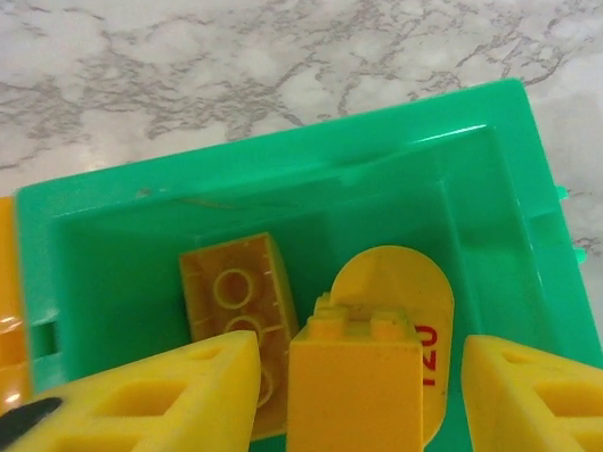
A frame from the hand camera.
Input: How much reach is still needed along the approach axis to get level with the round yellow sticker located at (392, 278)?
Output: ~4.3 centimeters
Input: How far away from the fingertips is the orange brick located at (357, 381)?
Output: ~1.5 centimeters
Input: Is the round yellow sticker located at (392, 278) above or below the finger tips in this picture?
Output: above
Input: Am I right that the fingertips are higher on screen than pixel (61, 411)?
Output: yes
